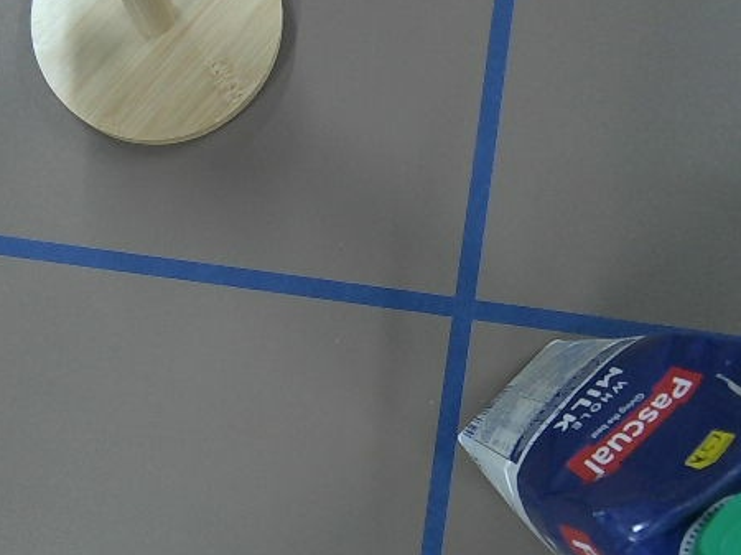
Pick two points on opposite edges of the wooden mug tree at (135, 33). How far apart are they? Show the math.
Real size ≈ 12.4 cm
Edges: (32, 33), (280, 33)
Size in pixels = 280 - 32 = 248 px
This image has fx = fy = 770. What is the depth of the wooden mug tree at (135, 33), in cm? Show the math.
Distance from the camera = focal length · real size / size in pixels = 770 · 12.4 / 248 = 38.5 cm
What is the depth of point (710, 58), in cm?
37.8
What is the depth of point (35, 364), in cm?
38.8
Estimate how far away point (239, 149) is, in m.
0.39
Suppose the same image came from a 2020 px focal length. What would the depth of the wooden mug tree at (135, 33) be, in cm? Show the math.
Distance from the camera = focal length · real size / size in pixels = 2020 · 12.4 / 248 = 101.0 cm
